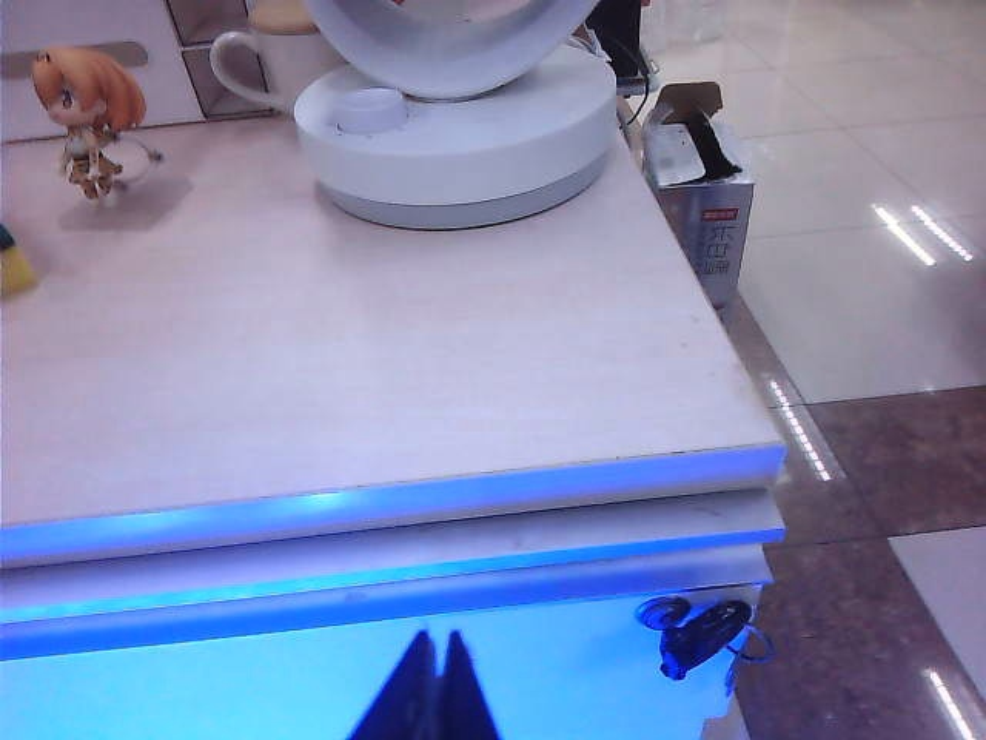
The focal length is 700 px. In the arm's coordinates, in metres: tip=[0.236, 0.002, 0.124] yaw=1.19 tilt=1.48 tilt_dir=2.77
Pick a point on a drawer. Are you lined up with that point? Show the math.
Drawer: pixel (184, 679)
Spot straight below the gripper: below the picture
Offset right in the picture ≈ -0.151 m
Offset up in the picture ≈ 0.106 m
Picture right, in the arm's axes = (cos(yaw), sin(yaw)) = (cos(1.19), sin(1.19)) = (0.372, 0.928)
Picture up, in the arm's axes = (-sin(yaw), cos(yaw)) = (-0.928, 0.372)
Move = offset right × picture right + offset up × picture up = -0.151 × (0.372, 0.928) + 0.106 × (-0.928, 0.372) = (-0.155, -0.101) m
Target = tip + move = (0.236, 0.002) + (-0.155, -0.101) = (0.081, -0.099) m
Length of the move = √((-0.155)² + (-0.101)²) = 0.185 m
Lined up (within 0.02 m)? 0.185 ≥ 0.02, so no
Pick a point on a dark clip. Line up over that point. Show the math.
Dark clip: pixel (700, 631)
Spot straight below the gripper: below the picture
Offset right in the picture ≈ 0.071 m
Offset up in the picture ≈ 0.117 m
Picture right, in the arm's axes = (cos(yaw), sin(yaw)) = (cos(1.19), sin(1.19)) = (0.372, 0.928)
Picture up, in the arm's axes = (-sin(yaw), cos(yaw)) = (-0.928, 0.372)
Move = offset right × picture right + offset up × picture up = 0.071 × (0.372, 0.928) + 0.117 × (-0.928, 0.372) = (-0.082, 0.109) m
Target = tip + move = (0.236, 0.002) + (-0.082, 0.109) = (0.154, 0.111) m
Length of the move = √((-0.082)² + 0.109²) = 0.136 m
Lined up before moving (within 0.02 m)? 0.136 ≥ 0.02, so no
